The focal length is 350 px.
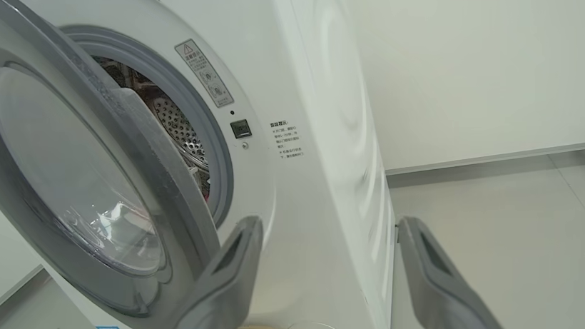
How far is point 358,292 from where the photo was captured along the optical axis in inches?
17.45

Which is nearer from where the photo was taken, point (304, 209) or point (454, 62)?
point (304, 209)

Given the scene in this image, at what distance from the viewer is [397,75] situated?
84.4 cm

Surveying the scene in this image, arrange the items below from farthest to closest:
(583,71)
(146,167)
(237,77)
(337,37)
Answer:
(583,71) > (337,37) > (237,77) > (146,167)

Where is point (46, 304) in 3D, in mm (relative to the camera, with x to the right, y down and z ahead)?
(-733, 416, 1037)

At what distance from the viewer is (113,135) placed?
241 millimetres

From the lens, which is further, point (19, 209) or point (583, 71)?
point (583, 71)

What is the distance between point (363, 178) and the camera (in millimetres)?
533

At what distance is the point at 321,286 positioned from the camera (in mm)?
453

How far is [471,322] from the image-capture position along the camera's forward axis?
0.212 ft

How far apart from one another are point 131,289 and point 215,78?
259 mm

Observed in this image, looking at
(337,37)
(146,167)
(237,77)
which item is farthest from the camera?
(337,37)

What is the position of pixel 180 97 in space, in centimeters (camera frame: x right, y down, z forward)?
(-12.1, -7.1, 39.1)

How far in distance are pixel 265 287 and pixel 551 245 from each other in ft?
1.79

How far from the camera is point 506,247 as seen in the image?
651 mm

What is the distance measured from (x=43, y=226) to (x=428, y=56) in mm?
788

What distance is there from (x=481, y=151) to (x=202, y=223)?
81.5cm

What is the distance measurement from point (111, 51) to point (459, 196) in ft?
2.62

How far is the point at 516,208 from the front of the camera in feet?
2.45

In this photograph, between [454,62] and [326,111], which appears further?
[454,62]

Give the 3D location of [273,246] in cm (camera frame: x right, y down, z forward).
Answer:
(-2.5, 10.4, 44.2)

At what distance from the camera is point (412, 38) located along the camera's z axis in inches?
31.56

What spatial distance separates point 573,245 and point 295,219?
560 mm
